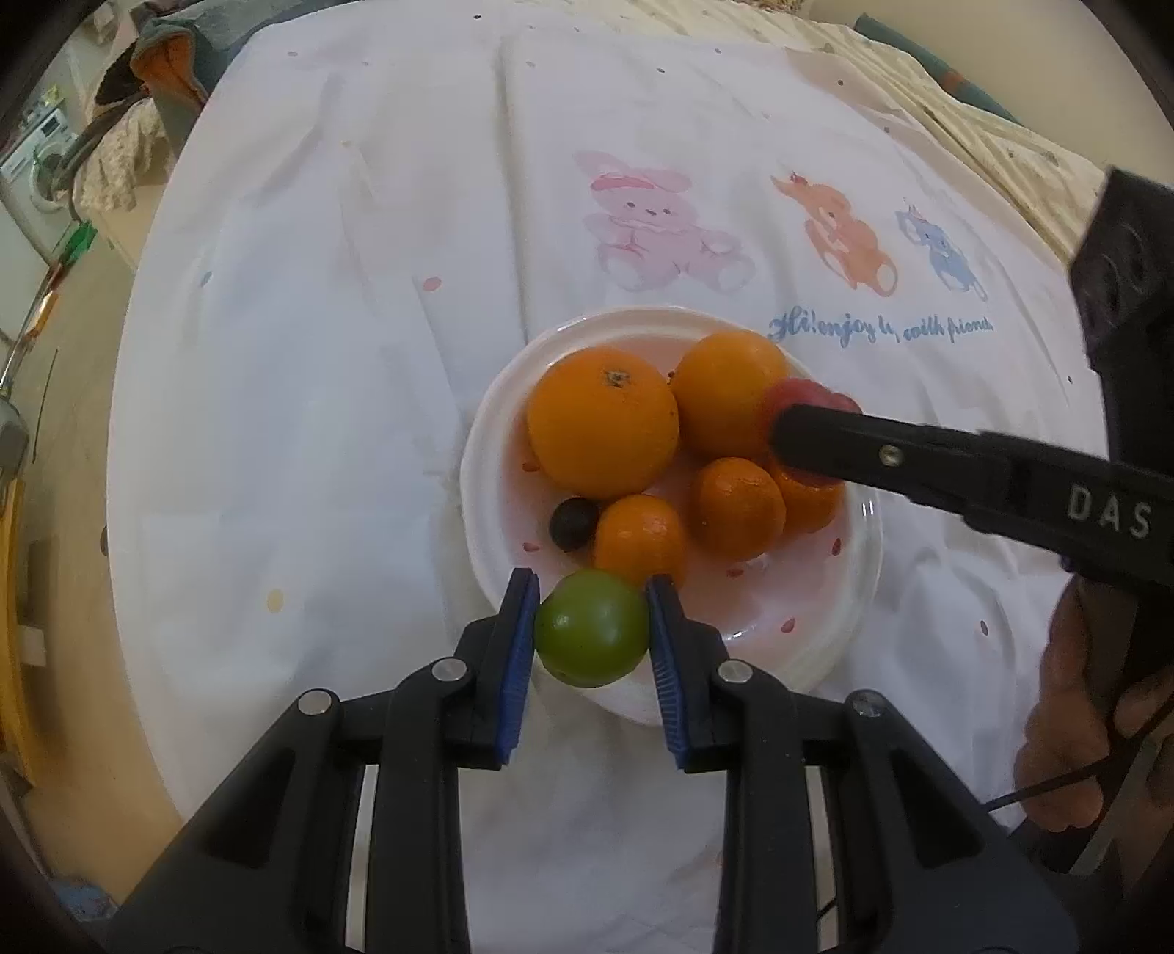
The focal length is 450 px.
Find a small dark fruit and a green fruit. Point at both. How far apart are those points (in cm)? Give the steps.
Small dark fruit: pixel (574, 522), depth ≈ 17.8 cm
Green fruit: pixel (592, 629), depth ≈ 10.4 cm
Offset in the image plane ≈ 1.9 cm
Depth offset = 17.8 - 10.4 = 7.4 cm
Distance = √(offset in the image plane² + depth offset²) = √(1.9² + 7.4²) = 7.6 cm
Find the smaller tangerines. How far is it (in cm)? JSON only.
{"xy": [737, 507], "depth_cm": 17.1}
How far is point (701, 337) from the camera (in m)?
0.223
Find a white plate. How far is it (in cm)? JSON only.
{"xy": [844, 587], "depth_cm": 18.3}
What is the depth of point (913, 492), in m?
0.091
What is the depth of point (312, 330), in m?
0.189
